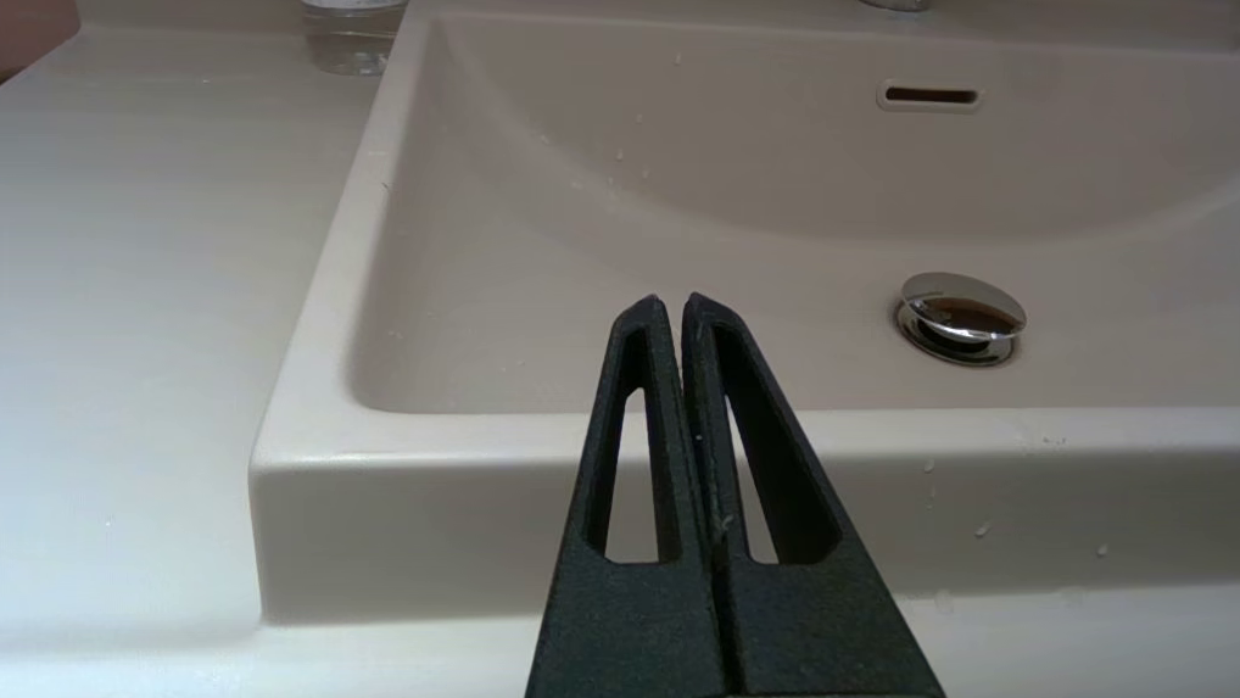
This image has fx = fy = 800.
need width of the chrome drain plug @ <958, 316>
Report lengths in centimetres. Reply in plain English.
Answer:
The chrome drain plug @ <958, 316> is approximately 6.3cm in width.
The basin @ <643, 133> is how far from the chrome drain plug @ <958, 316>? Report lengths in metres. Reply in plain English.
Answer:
The distance of the chrome drain plug @ <958, 316> from the basin @ <643, 133> is about 0.210m.
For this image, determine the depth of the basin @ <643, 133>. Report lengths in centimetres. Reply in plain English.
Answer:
The basin @ <643, 133> is at a depth of 48.0cm.
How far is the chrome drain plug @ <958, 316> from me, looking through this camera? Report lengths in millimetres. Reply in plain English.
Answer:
Seen from the camera, the chrome drain plug @ <958, 316> lies at a depth of 442mm.
